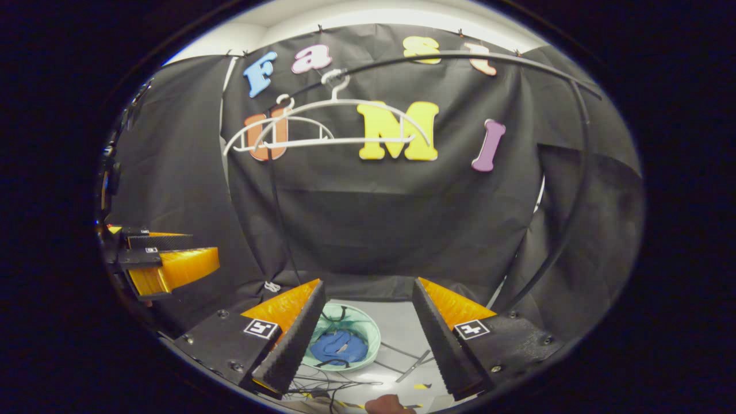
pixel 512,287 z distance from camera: 30.8 in.
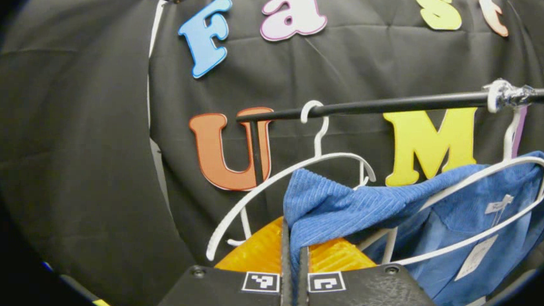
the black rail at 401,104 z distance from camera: 7.0 in.
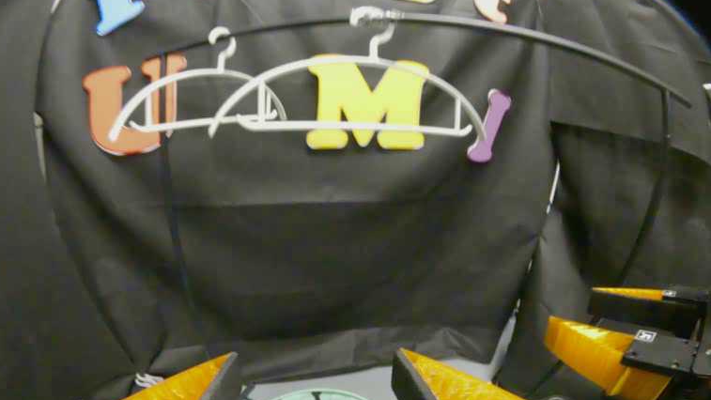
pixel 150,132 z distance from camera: 23.3 in.
